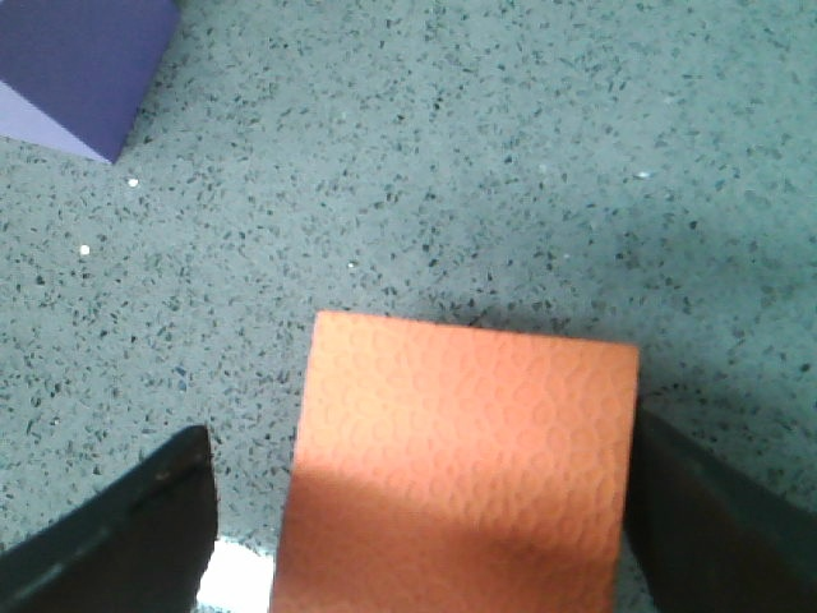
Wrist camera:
- Splitting the picture with one vertical line so the orange cube at pixel (458, 459) and the purple cube at pixel (77, 64) land on different sides, which side gets the purple cube at pixel (77, 64): left or right?
- left
- Raising the minimum range of a depth filter until one of the orange cube at pixel (458, 459) or the purple cube at pixel (77, 64) is dropped, which goes first?
- the orange cube
- Shifting the orange cube at pixel (458, 459) which way, left or right in the camera view, would widen the horizontal gap between it and the purple cube at pixel (77, 64)?
- right
- With only the camera's flash as light, would the orange cube at pixel (458, 459) receive less flash light than the purple cube at pixel (77, 64)?
- no
